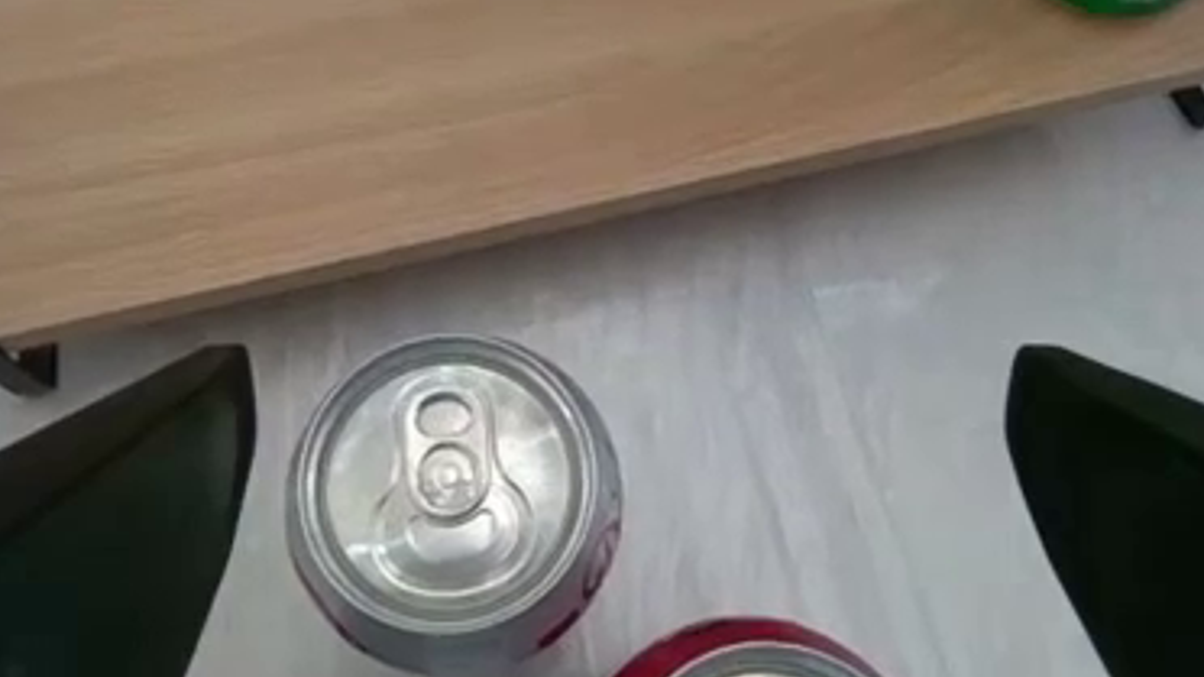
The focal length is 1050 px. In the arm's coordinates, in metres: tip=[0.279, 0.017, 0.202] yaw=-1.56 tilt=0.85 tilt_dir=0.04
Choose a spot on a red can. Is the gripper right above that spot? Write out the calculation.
Red can: at (448, 506)
Going straight down, the gripper lands at: (607, 570)
Error right in the image: about -0.028 m
Error up in the image: about 0.008 m
Image right, in the arm's axes = (cos(yaw), sin(yaw)) = (cos(-1.56), sin(-1.56)) = (0.011, -1.000)
Image up, in the arm's axes = (-sin(yaw), cos(yaw)) = (1.000, 0.011)
Move = error right * image right + error up * image up = -0.028 * (0.011, -1.000) + 0.008 * (1.000, 0.011) = (0.008, 0.028) m
Goal = tip + move = (0.279, 0.017) + (0.008, 0.028) = (0.287, 0.045) m
Length of the move = sqrt(0.008^2 + 0.028^2) = 0.029 m
Lined up (within 0.02 m)? 0.029 >= 0.02, so no
